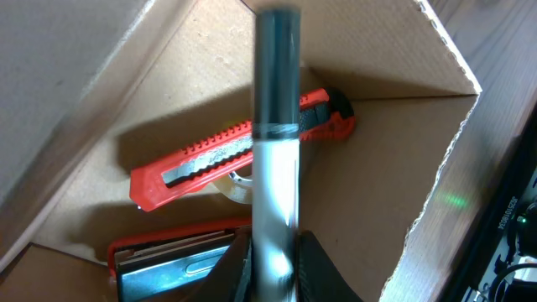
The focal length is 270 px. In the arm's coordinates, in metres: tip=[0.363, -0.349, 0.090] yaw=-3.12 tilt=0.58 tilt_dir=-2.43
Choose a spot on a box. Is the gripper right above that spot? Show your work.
Box: at (379, 51)
Spot straight below the gripper: (267, 248)
Gap right in the picture ~ 0.074 m
Gap up in the picture ~ 0.081 m
Picture right, in the arm's axes = (cos(yaw), sin(yaw)) = (cos(-3.12), sin(-3.12)) = (-1.000, -0.022)
Picture up, in the arm's axes = (-sin(yaw), cos(yaw)) = (0.022, -1.000)
Move = gap right * picture right + gap up * picture up = 0.074 * (-1.000, -0.022) + 0.081 * (0.022, -1.000) = (-0.072, -0.083) m
Goal = tip + move = (0.363, -0.349) + (-0.072, -0.083) = (0.291, -0.432) m
Length of the move = sqrt((-0.072)**2 + (-0.083)**2) = 0.110 m
Lined up (within 0.02 m)? 0.110 >= 0.02, so no
